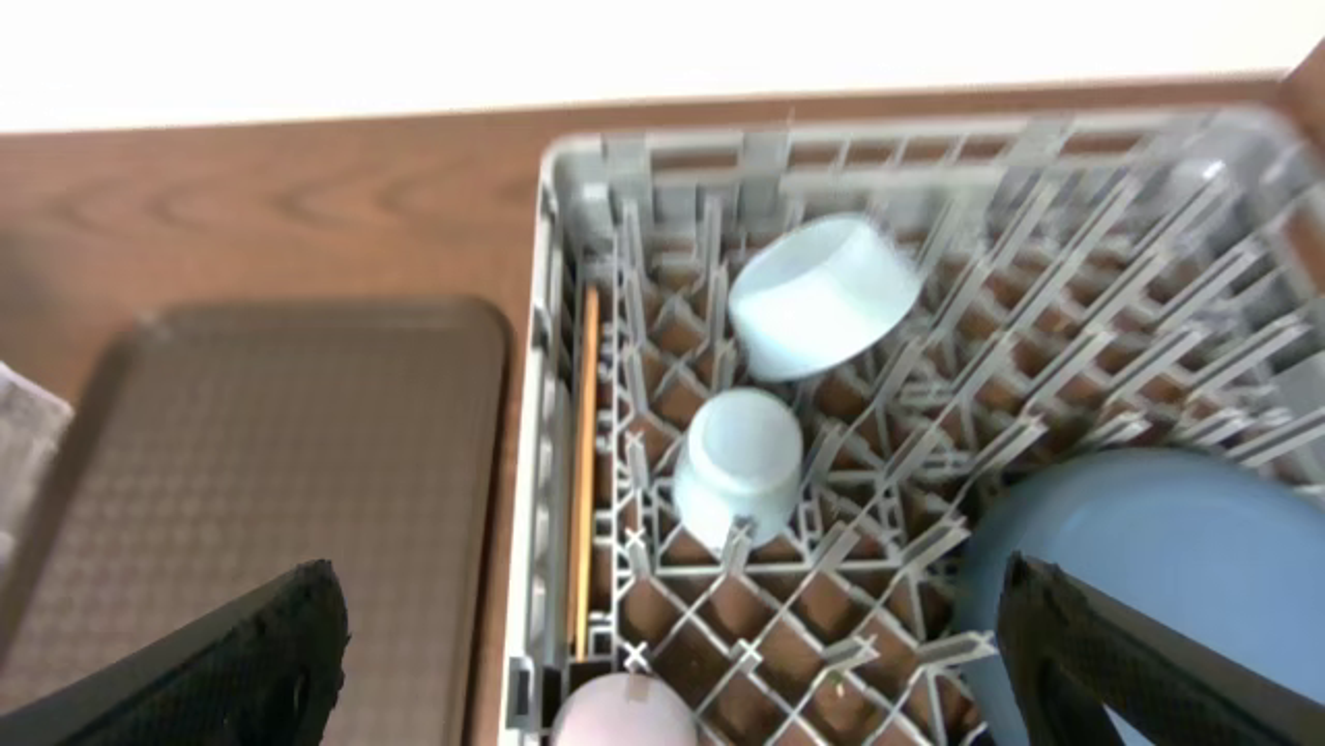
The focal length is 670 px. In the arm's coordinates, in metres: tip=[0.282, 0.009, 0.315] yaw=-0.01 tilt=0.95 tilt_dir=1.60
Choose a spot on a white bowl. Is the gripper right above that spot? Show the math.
White bowl: at (825, 291)
Where the gripper would land: (686, 713)
Gap right in the picture ≈ 0.079 m
Gap up in the picture ≈ 0.204 m
Picture right, in the arm's axes = (cos(yaw), sin(yaw)) = (cos(-0.01), sin(-0.01)) = (1.000, -0.010)
Picture up, in the arm's axes = (-sin(yaw), cos(yaw)) = (0.010, 1.000)
Move = gap right × picture right + gap up × picture up = 0.079 × (1.000, -0.010) + 0.204 × (0.010, 1.000) = (0.081, 0.203) m
Target = tip + move = (0.282, 0.009) + (0.081, 0.203) = (0.363, 0.212) m
Length of the move = √(0.081² + 0.203²) = 0.219 m
Lined up (within 0.02 m)? 0.219 ≥ 0.02, so no
